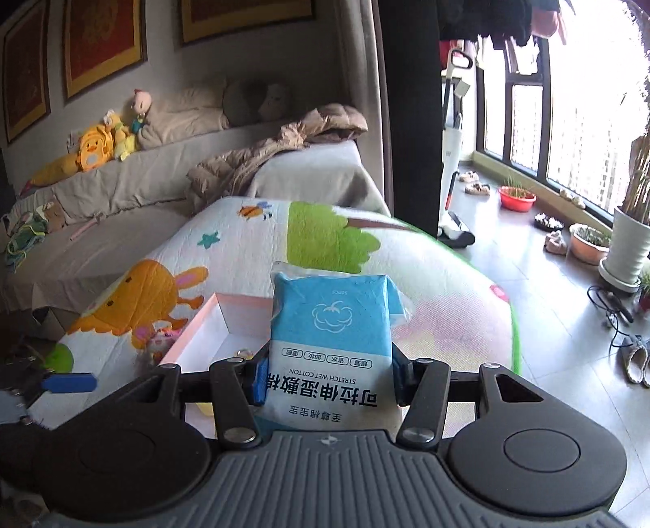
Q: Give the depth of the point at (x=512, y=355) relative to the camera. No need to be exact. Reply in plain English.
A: Looking through the camera, the point at (x=512, y=355) is about 1 ft away.
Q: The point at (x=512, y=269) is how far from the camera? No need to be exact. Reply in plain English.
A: The photo places the point at (x=512, y=269) at a depth of 5 ft.
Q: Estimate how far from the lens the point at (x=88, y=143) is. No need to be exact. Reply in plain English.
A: From the viewpoint of this photo, the point at (x=88, y=143) is 4 ft away.
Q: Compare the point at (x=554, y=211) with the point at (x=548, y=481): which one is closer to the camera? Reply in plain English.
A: Measured from the camera, the closer of the point at (x=554, y=211) and the point at (x=548, y=481) is the point at (x=548, y=481).
